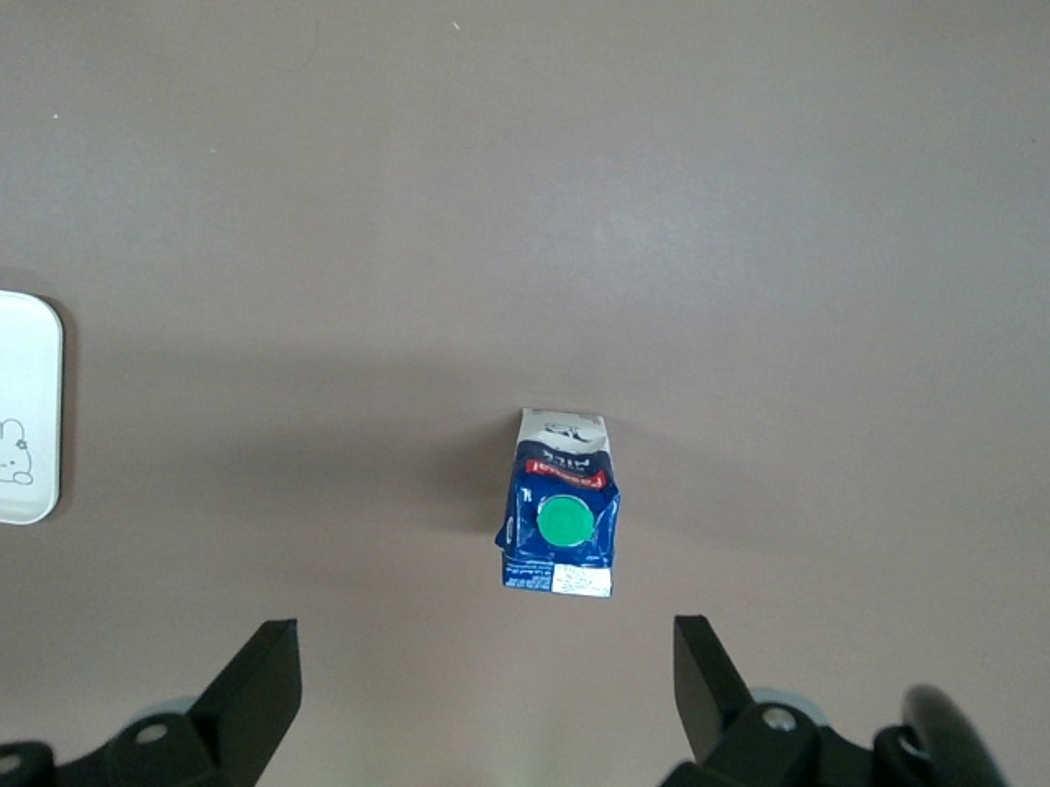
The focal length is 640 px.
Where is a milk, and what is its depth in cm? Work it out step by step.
Location: (561, 525)
Endpoints: (509, 497), (617, 508)
Span in the image = √((617 − 509)² + (508 − 497)²) = 109 px
True span ≈ 7.0 cm
Depth = focal length × true span / span in the image = 640 × 7.0 / 109 = 41.1 cm
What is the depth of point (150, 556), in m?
0.620
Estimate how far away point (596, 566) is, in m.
0.403
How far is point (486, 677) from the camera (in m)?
0.639
